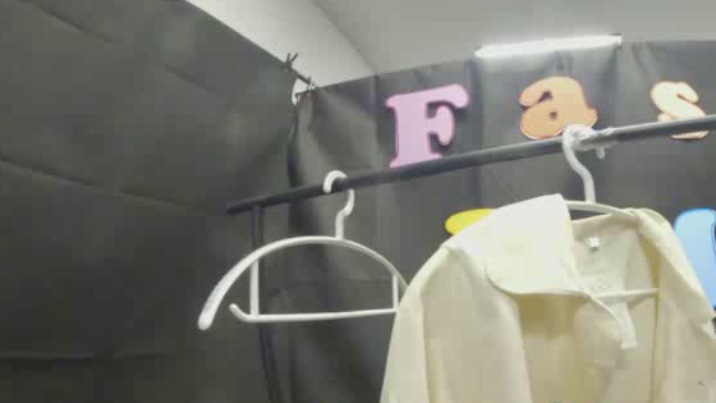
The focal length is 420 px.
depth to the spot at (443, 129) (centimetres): 126.4
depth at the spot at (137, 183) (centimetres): 84.1
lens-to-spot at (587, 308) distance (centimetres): 28.1
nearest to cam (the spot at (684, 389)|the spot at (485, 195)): spot at (684, 389)
